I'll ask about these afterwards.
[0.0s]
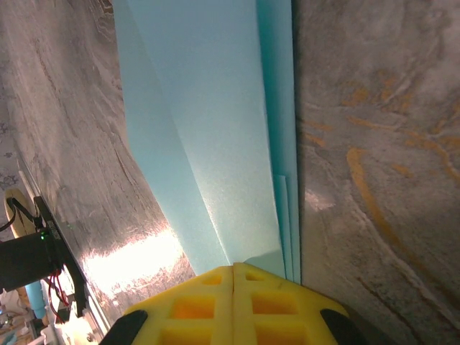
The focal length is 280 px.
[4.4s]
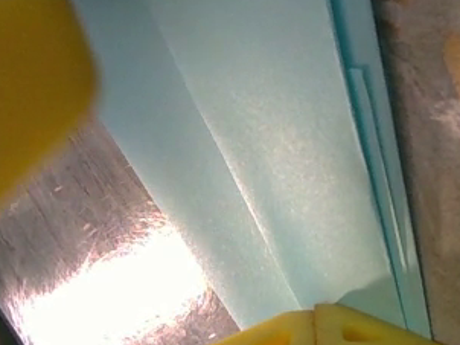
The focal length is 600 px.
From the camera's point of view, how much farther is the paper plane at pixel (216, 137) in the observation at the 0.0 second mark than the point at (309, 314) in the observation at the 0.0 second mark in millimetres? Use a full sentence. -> The paper plane at pixel (216, 137) in the observation at the 0.0 second mark sits deeper in the scene than the point at (309, 314) in the observation at the 0.0 second mark, by 24 millimetres.
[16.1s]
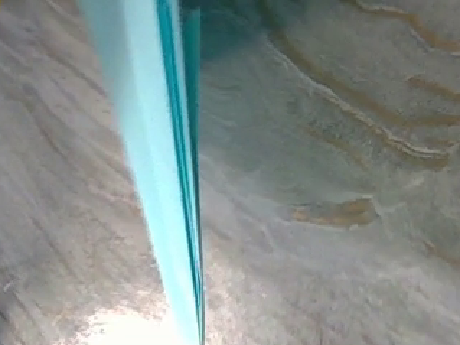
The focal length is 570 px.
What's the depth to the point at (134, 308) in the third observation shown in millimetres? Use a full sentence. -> The distance from the camera to the point at (134, 308) in the third observation shown is 212 millimetres.
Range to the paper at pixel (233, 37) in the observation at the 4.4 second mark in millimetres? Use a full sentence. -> From where the picture was taken, the paper at pixel (233, 37) in the observation at the 4.4 second mark is about 87 millimetres away.
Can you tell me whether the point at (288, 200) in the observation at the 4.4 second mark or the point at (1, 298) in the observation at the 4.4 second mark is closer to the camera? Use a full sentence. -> Between the point at (288, 200) in the observation at the 4.4 second mark and the point at (1, 298) in the observation at the 4.4 second mark, the lens is nearest to the point at (288, 200) in the observation at the 4.4 second mark.
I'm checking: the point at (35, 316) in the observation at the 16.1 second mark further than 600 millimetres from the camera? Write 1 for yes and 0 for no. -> 0
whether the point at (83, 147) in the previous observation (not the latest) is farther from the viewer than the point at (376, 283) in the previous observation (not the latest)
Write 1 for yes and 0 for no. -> 1
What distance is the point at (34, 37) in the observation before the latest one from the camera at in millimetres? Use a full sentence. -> Seen from the camera, the point at (34, 37) in the observation before the latest one lies at a depth of 62 millimetres.
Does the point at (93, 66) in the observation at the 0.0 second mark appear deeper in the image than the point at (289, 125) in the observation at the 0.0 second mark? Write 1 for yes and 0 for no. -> 1
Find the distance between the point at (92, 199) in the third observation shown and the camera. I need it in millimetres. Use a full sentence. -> The point at (92, 199) in the third observation shown lies at roughly 211 millimetres from the camera.
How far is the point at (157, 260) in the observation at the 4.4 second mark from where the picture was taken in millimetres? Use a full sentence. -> The point at (157, 260) in the observation at the 4.4 second mark lies at roughly 144 millimetres from the camera.
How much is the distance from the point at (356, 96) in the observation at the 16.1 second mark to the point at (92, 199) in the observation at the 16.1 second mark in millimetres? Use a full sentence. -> From the point at (356, 96) in the observation at the 16.1 second mark to the point at (92, 199) in the observation at the 16.1 second mark it is 127 millimetres.
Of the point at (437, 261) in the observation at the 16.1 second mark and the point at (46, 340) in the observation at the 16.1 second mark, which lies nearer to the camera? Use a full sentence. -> From the camera's viewpoint, the closer of the point at (437, 261) in the observation at the 16.1 second mark and the point at (46, 340) in the observation at the 16.1 second mark is the point at (437, 261) in the observation at the 16.1 second mark.
